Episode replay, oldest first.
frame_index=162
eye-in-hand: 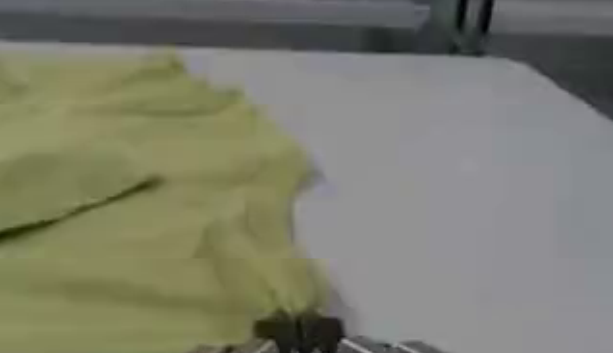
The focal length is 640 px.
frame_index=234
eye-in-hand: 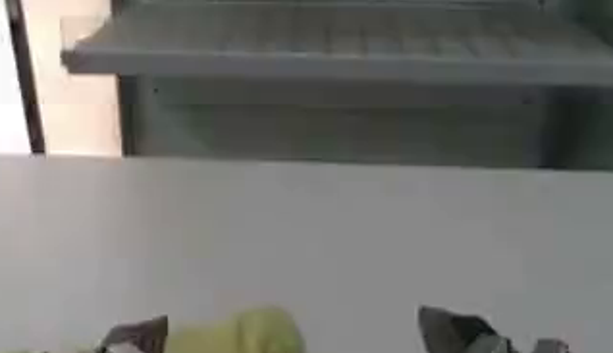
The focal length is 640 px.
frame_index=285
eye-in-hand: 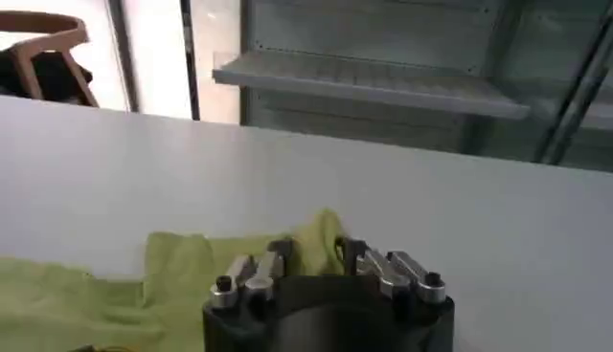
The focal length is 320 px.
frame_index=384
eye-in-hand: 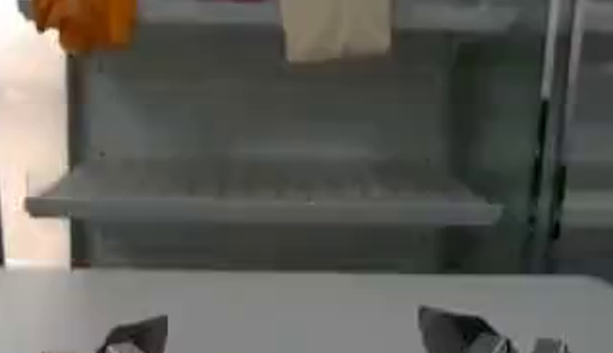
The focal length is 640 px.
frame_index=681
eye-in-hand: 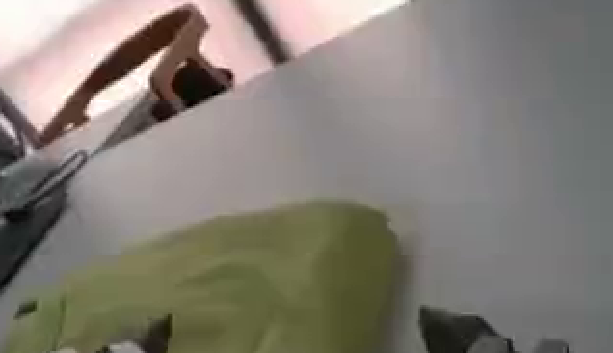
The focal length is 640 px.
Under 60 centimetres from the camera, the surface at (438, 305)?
yes
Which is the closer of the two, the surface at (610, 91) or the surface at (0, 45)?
the surface at (610, 91)
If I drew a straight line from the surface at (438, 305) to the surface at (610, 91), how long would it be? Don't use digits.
fourteen centimetres
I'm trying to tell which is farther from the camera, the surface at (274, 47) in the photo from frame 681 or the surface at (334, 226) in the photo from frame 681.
the surface at (274, 47) in the photo from frame 681
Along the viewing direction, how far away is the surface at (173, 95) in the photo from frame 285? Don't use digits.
one hundred sixty-seven centimetres
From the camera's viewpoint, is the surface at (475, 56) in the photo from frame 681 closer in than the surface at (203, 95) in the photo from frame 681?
yes
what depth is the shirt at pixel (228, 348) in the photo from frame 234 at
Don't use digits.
twenty-eight centimetres
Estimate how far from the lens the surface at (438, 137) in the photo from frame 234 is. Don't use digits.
one hundred forty centimetres
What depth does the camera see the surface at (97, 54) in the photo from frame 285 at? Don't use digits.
one hundred sixty-four centimetres
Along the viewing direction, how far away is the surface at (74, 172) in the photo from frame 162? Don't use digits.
thirty-two centimetres
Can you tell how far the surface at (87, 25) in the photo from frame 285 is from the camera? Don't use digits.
one hundred fifty-seven centimetres
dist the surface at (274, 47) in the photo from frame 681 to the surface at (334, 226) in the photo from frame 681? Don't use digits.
one hundred seventy-seven centimetres
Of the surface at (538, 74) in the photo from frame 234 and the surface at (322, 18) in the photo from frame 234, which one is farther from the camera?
the surface at (322, 18) in the photo from frame 234
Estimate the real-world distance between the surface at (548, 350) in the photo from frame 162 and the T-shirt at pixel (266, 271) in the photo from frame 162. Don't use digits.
eleven centimetres
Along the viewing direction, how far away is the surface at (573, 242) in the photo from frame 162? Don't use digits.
thirty-one centimetres
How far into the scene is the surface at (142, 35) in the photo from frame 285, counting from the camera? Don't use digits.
one hundred fifty-three centimetres
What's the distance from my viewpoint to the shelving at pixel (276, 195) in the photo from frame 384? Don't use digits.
one hundred twenty-six centimetres
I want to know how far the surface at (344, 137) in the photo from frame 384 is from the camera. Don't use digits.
one hundred fifty-seven centimetres
